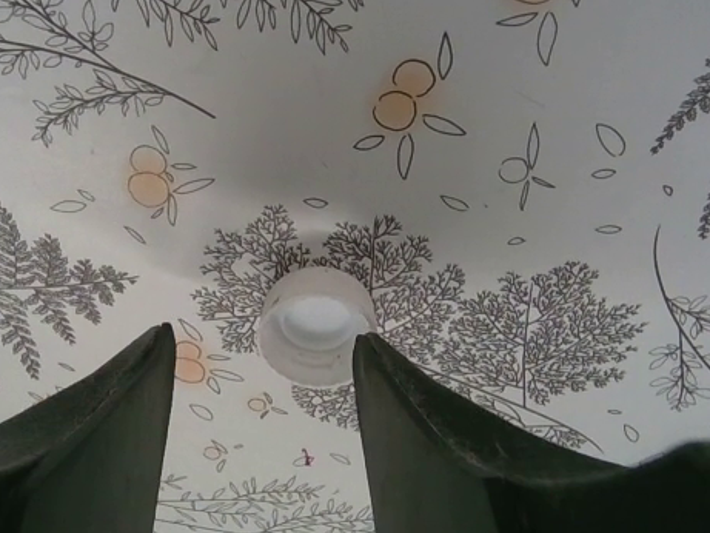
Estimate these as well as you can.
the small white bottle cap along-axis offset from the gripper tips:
7 millimetres
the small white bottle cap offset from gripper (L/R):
13 millimetres to the right
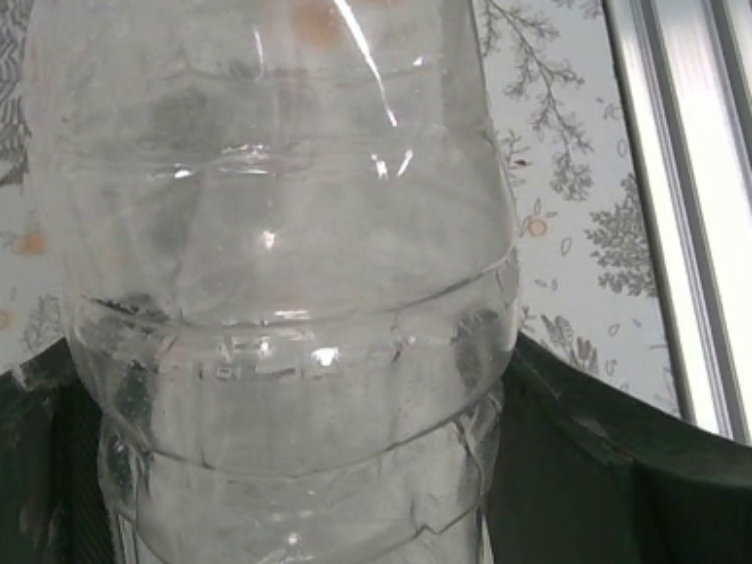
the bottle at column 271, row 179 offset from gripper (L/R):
4 millimetres to the left
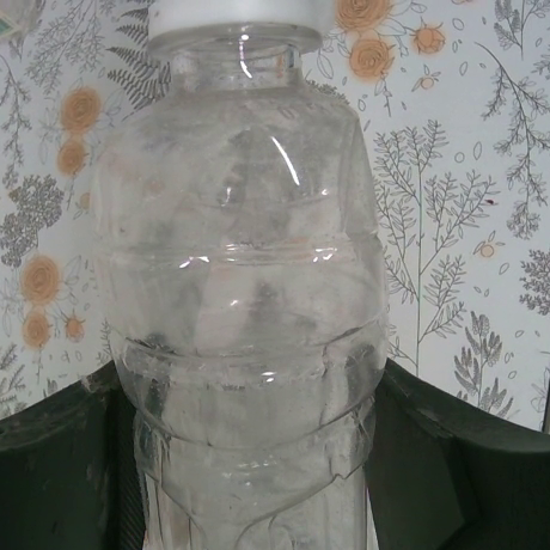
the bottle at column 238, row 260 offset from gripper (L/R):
3 millimetres to the left
